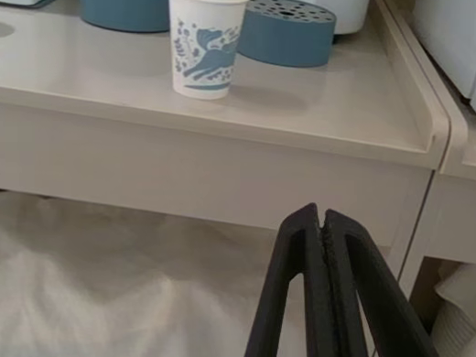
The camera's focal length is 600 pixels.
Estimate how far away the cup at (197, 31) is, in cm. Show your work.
Real size ≈ 5.9 cm
Edge pixels: (170, 26), (238, 41)
Size in the image = √((238 − 170)² + (41 − 26)²) = 70 px
Distance = focal length × real size ÷ size in the image = 600 × 5.9 ÷ 70 = 50.6 cm
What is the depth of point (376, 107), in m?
0.603
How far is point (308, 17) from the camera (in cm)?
68.9
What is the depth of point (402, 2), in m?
0.987
